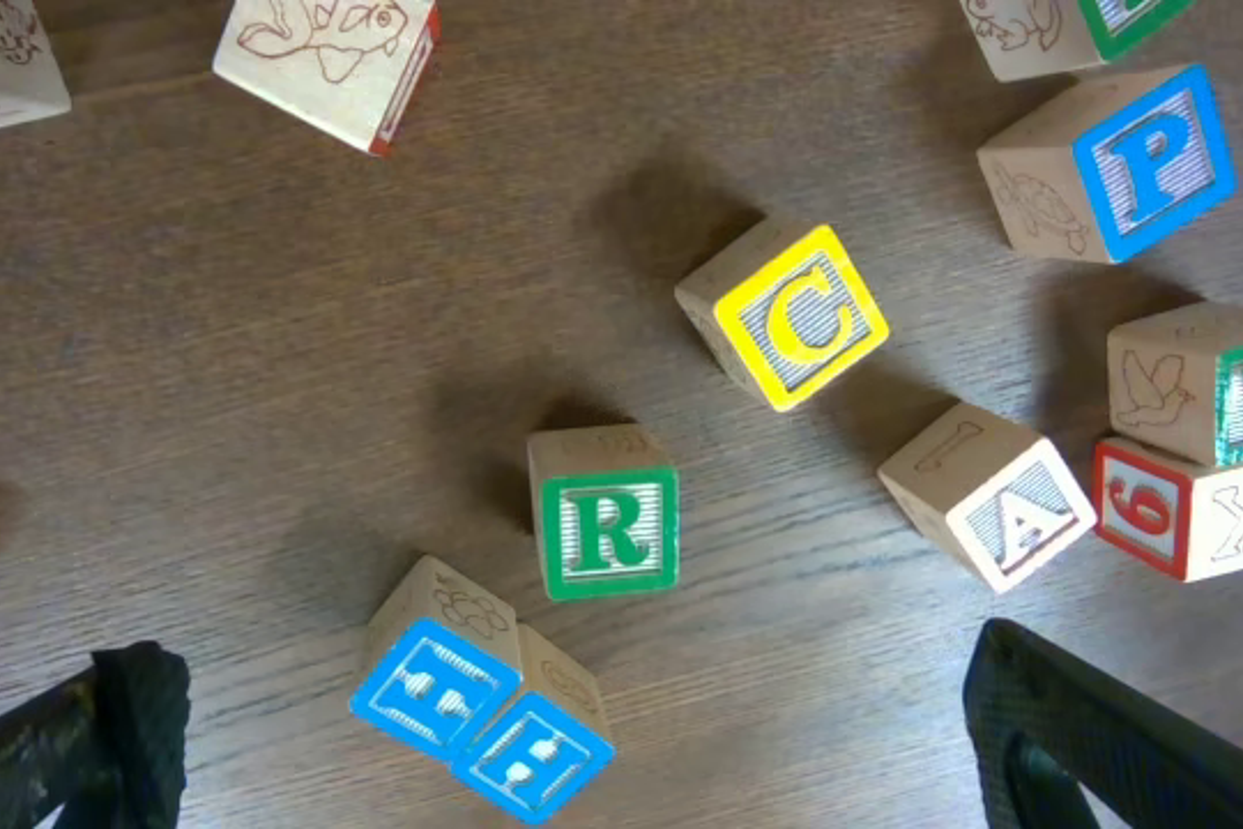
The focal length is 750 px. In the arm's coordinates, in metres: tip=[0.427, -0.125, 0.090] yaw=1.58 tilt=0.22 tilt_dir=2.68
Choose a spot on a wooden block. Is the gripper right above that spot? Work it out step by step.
Wooden block: at (979, 482)
Spot straight below the gripper: (509, 448)
Error right in the picture ≈ 0.108 m
Error up in the picture ≈ -0.002 m
Picture right, in the arm's axes = (cos(yaw), sin(yaw)) = (cos(1.58), sin(1.58)) = (-0.009, 1.000)
Picture up, in the arm's axes = (-sin(yaw), cos(yaw)) = (-1.000, -0.009)
Move = error right × picture right + error up × picture up = 0.108 × (-0.009, 1.000) + (-0.002) × (-1.000, -0.009) = (0.001, 0.108) m
Target = tip + move = (0.427, -0.125) + (0.001, 0.108) = (0.428, -0.017) m
Length of the move = √(0.001² + 0.108²) = 0.108 m
Lined up (within 0.02 m)? 0.108 ≥ 0.02, so no
